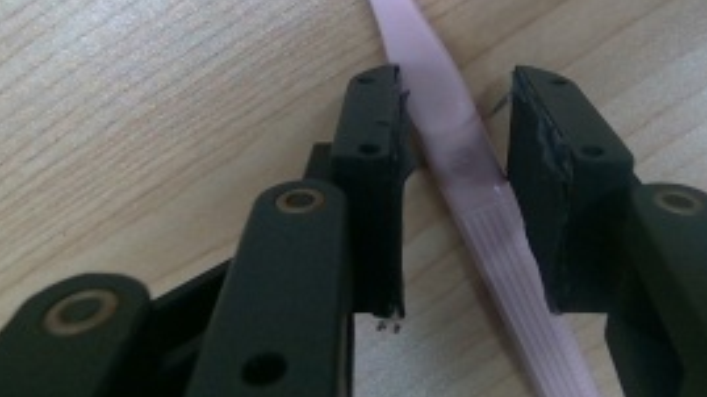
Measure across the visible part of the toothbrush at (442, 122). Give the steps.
Physical size ≈ 1.1 cm
Edge pixels: (418, 134), (473, 108)
Size in the image = √((473 - 418)² + (134 - 108)²) = 61 px
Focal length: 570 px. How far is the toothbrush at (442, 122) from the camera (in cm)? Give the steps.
Depth = focal length × physical size / size in the image = 570 × 1.1 / 61 = 10.3 cm
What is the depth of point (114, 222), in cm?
11.4
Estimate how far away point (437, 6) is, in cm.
10.6
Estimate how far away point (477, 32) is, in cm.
10.8
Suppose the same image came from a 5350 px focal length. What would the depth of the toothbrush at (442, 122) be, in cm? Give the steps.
Depth = focal length × physical size / size in the image = 5350 × 1.1 / 61 = 96.5 cm
